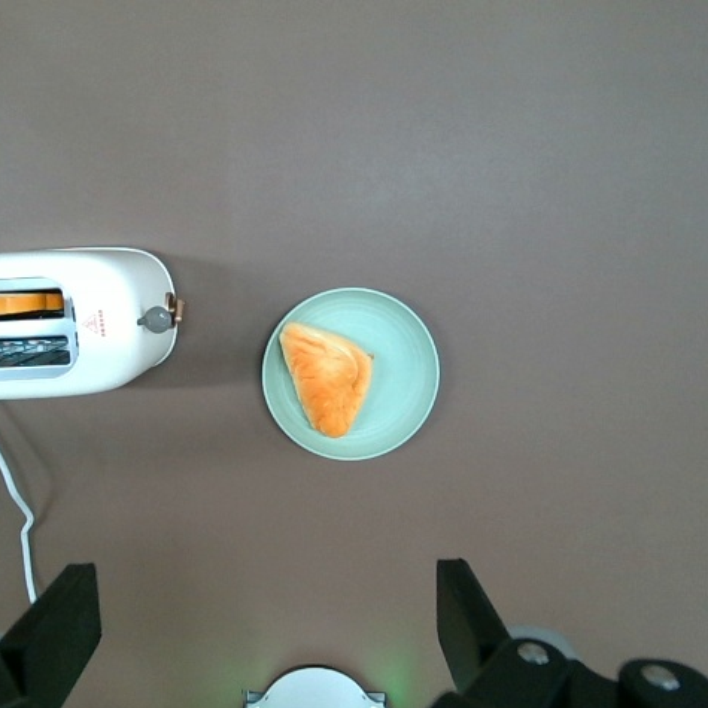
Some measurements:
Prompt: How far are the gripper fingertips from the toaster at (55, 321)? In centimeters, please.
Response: 41.8 centimeters

